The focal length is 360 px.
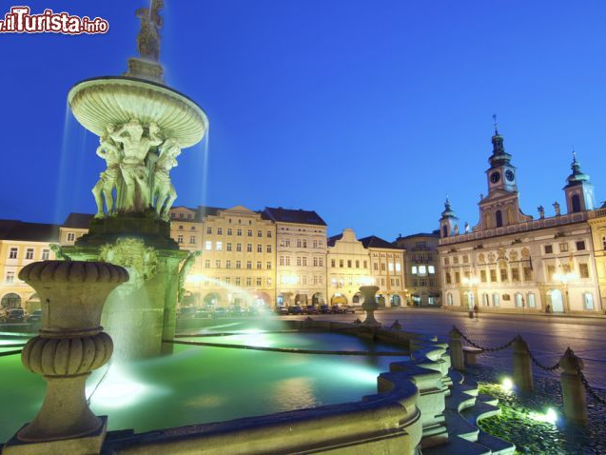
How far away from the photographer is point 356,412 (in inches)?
110

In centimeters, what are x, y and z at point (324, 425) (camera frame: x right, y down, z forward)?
(16, 146, 267)

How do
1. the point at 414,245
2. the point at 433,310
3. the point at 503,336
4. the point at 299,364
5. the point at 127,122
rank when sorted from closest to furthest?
1. the point at 299,364
2. the point at 127,122
3. the point at 503,336
4. the point at 433,310
5. the point at 414,245

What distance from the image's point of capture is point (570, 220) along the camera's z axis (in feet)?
140

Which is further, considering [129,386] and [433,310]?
[433,310]

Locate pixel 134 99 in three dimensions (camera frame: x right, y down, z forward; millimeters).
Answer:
(-3593, -2730, 7809)

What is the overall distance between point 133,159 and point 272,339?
235 inches

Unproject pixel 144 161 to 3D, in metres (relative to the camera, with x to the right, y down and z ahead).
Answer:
(-3.77, -1.57, 8.69)

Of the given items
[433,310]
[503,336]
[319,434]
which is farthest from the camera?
[433,310]

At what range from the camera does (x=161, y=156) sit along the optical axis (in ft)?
29.5

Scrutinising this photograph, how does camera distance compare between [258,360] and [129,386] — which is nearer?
[129,386]

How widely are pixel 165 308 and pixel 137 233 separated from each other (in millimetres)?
1784

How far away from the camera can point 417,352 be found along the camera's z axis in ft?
18.0

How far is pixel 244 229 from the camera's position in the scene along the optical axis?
50.3 metres

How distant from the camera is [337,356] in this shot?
288 inches

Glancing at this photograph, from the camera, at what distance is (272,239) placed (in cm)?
5172

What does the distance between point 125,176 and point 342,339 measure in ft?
24.1

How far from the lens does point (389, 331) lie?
9895 mm

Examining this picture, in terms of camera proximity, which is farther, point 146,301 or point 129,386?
point 146,301

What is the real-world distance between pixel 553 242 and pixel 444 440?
4865 cm

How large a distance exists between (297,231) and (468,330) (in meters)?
32.6

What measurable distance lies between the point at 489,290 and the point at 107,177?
5210 centimetres

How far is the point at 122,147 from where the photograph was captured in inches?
340
